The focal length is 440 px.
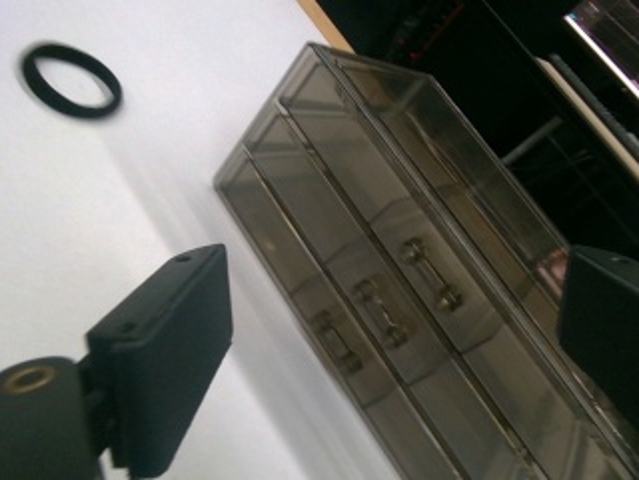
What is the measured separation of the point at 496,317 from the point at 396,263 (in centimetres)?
4.9

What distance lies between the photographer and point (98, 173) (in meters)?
0.221

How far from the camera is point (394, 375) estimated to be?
20.8cm

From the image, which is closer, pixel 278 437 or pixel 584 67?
pixel 278 437

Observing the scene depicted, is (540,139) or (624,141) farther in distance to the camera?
(540,139)

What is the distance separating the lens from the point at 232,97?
0.326 m

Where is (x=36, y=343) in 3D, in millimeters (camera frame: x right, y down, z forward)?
(-101, 37, 164)

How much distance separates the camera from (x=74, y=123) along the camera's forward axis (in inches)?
9.04

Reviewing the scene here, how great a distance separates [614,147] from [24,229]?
51.37 inches

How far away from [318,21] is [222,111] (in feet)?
0.992

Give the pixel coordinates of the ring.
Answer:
(72,81)

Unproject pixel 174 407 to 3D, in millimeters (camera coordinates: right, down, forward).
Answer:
(-23, 27, 71)

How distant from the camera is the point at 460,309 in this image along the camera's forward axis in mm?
181

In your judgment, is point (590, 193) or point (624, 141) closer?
point (624, 141)

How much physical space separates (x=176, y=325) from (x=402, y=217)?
0.134 m

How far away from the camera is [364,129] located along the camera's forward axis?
0.634 ft

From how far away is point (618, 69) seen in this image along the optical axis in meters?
1.350

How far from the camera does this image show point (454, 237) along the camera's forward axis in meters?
0.177
